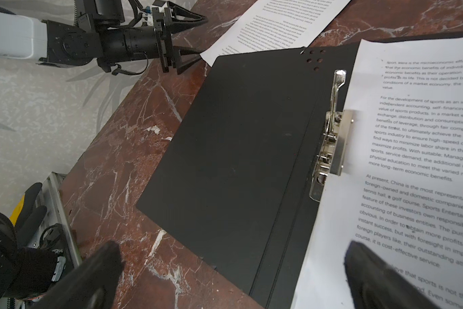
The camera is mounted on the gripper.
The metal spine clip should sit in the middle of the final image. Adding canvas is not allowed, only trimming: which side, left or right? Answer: left
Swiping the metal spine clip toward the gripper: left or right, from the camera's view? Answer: left
